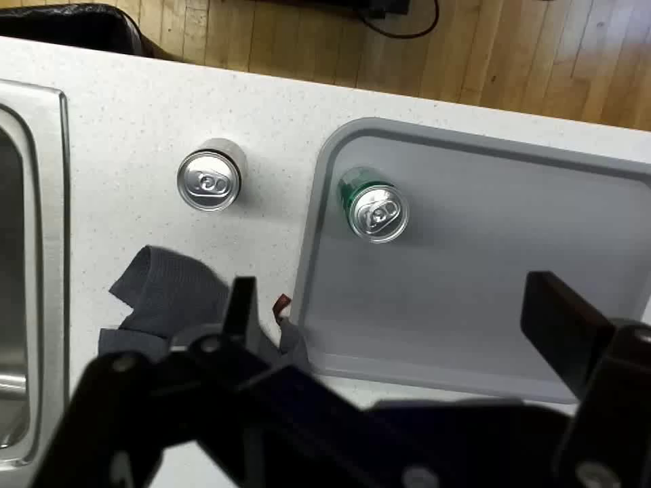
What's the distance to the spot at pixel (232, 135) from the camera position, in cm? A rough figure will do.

The spot at pixel (232, 135) sits about 51 centimeters away.

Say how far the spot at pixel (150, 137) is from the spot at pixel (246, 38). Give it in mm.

About 891 millimeters.

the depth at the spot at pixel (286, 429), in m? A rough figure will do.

It's about 0.08 meters away.

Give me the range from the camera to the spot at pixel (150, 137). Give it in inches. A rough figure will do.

20 inches from the camera.

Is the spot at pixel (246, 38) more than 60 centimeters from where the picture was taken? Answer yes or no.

Yes.

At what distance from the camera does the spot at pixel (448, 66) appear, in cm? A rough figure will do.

It's 137 centimeters away.

